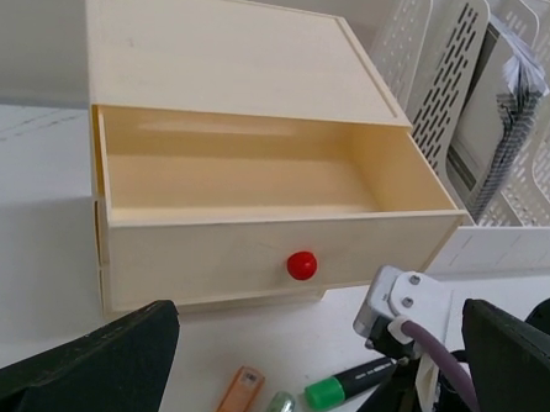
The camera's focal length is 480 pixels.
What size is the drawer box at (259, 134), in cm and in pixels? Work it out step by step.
True size ≈ 22.4 cm
Edge pixels: (94, 144), (409, 126)
Apparent size = √((409 − 94)² + (144 − 126)²) = 316 px
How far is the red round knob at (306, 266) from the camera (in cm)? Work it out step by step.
True size ≈ 1.9 cm
Edge pixels: (286, 266), (317, 266)
Apparent size = 317 − 286 = 31 px
Depth = focal length × true size ÷ apparent size = 480 × 1.9 ÷ 31 = 29.4 cm
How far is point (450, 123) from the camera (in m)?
0.624
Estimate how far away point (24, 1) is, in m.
0.538
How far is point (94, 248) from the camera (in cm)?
49.7
